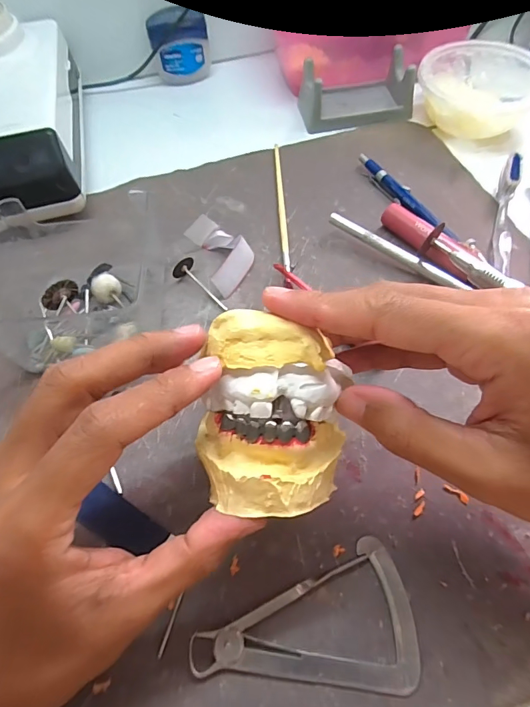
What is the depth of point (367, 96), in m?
0.37
